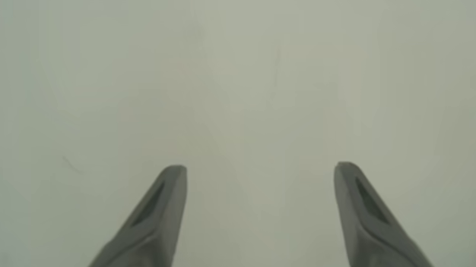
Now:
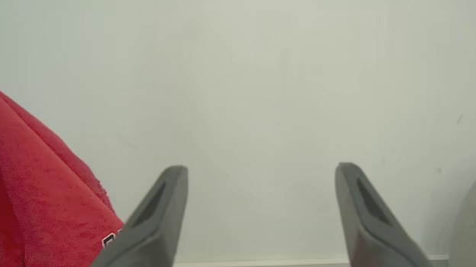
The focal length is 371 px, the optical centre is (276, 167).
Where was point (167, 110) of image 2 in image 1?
[121, 126]
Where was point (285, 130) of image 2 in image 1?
[276, 160]
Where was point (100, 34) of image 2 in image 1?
[35, 22]
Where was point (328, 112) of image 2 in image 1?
[337, 138]
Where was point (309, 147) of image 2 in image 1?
[308, 184]
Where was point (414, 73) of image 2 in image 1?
[460, 87]
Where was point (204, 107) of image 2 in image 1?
[169, 124]
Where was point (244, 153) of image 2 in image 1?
[221, 187]
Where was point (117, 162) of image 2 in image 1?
[60, 190]
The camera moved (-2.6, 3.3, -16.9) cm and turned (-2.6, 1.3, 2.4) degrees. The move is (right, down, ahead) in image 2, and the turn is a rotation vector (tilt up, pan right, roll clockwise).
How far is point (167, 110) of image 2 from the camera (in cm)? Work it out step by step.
Same point in image 1: (121, 126)
Lens distortion: small
With the camera's turn undone = (121, 126) rotated by (2.6, -1.3, -2.4) degrees = (108, 115)
Disparity in x = 108 - 167 = -59 px
Pixels from centre = 108 - 276 = -168 px
Depth = (focal length × move right - pixels from centre × move ahead) / disparity = (371 × (-2.6) - (-168) × (-16.9)) / (-59) = (-964.6 - 2839.2) / (-59) = -3803.8 / (-59) = 64.5 cm
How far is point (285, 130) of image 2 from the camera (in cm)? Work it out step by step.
Same point in image 1: (276, 160)
Lens distortion: small
With the camera's turn undone = (276, 160) rotated by (2.6, -1.3, -2.4) degrees = (267, 143)
Disparity in x = 267 - 285 = -18 px
Pixels from centre = 267 - 276 = -9 px
Depth = (focal length × move right - pixels from centre × move ahead) / disparity = (371 × (-2.6) - (-9) × (-16.9)) / (-18) = (-964.6 - 152.1) / (-18) = -1116.7 / (-18) = 62.0 cm
